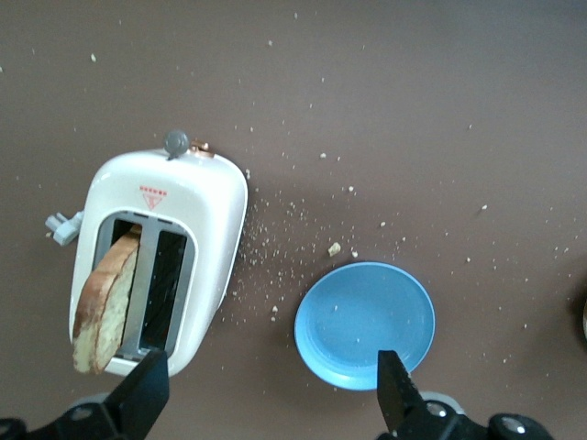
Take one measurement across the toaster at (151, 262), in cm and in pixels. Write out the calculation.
Actual span ≈ 24.1 cm
Edges: (124, 374), (184, 134)
Apparent span = √((184 - 124)² + (374 - 134)²) = 247 px
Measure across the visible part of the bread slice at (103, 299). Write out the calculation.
Actual span ≈ 10.6 cm
Edges: (89, 372), (114, 244)
Apparent span = √((114 - 89)² + (372 - 244)²) = 130 px
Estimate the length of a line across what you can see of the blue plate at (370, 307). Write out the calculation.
Actual span ≈ 19.6 cm
Edges: (301, 355), (427, 294)
Apparent span = √((427 - 301)² + (355 - 294)²) = 140 px
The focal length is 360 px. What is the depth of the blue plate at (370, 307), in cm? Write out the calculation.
Depth = focal length × actual span / apparent span = 360 × 19.6 / 140 = 50.4 cm
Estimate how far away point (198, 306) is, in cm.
33.7
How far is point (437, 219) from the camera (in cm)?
48.8
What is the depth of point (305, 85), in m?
0.445
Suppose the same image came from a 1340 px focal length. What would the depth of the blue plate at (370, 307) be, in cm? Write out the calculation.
Depth = focal length × actual span / apparent span = 1340 × 19.6 / 140 = 187.6 cm
